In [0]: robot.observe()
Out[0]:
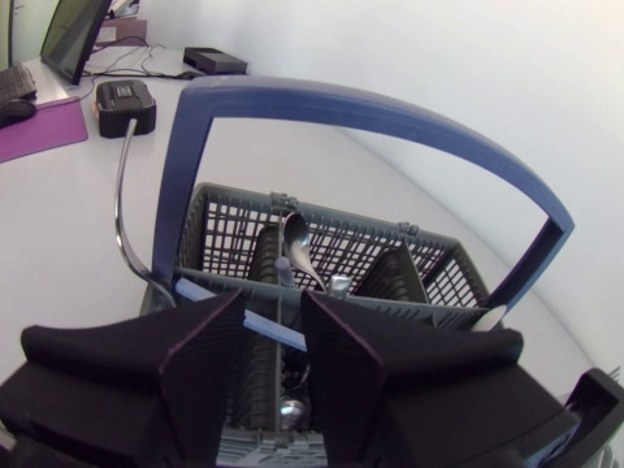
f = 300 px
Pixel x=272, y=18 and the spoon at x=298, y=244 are 845 mm apart.
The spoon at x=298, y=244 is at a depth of 196 mm.
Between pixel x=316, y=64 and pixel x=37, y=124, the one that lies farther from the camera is pixel x=316, y=64.
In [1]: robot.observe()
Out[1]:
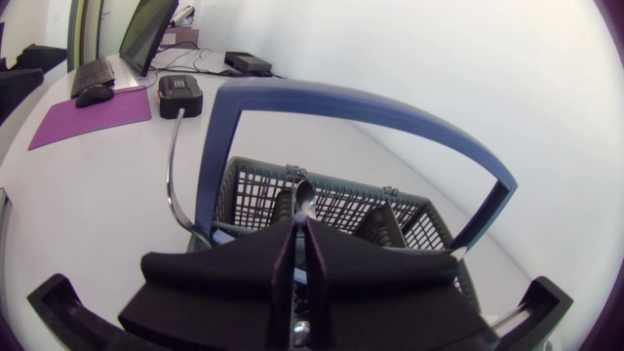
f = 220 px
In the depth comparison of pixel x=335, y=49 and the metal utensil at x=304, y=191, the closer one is the metal utensil at x=304, y=191.
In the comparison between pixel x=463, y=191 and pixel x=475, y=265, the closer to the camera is pixel x=475, y=265.
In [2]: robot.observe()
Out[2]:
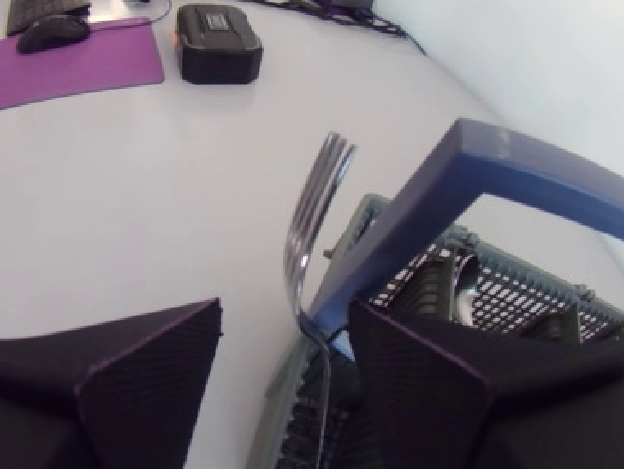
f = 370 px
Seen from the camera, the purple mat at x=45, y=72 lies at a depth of 372 mm.
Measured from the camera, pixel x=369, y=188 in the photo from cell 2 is 375 mm away.
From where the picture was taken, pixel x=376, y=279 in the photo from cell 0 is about 238 mm away.
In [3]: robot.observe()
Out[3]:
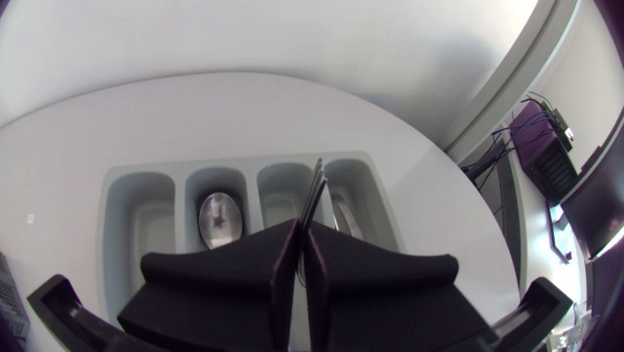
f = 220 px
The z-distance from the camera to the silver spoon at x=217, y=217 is 193 mm.
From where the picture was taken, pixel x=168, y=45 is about 292 mm away.
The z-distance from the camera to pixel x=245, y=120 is 305 mm.
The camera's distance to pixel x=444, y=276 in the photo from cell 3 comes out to 40 mm.
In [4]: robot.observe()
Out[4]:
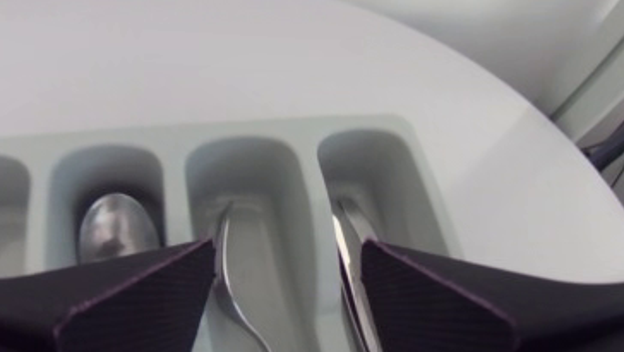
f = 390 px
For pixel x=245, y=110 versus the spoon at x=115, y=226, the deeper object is pixel x=245, y=110.
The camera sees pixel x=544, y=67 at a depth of 715 mm.
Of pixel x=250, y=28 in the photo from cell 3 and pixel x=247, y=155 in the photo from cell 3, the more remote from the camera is pixel x=250, y=28 in the photo from cell 3.
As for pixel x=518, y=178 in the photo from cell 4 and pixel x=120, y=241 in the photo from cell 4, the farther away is pixel x=518, y=178 in the photo from cell 4.
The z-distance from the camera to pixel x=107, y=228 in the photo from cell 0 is 264 mm.
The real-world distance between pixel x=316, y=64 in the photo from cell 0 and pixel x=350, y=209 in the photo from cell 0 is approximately 467 mm.
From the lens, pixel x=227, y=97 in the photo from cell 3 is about 324 mm away.
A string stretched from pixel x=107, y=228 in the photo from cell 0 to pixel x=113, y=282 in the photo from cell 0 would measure 75 mm.
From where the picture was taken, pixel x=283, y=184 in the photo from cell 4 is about 202 mm away.
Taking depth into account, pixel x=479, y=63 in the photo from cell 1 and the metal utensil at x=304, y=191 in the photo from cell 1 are 532 mm apart.
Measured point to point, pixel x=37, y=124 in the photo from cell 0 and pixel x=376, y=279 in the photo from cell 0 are 618 mm apart.
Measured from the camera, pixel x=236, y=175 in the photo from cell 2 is 340 mm away.
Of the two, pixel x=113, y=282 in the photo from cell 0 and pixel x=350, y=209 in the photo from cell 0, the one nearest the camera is pixel x=113, y=282 in the photo from cell 0.
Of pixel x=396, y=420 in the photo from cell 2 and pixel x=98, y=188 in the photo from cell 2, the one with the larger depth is pixel x=98, y=188 in the photo from cell 2.
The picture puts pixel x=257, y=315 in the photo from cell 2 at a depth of 261 mm.
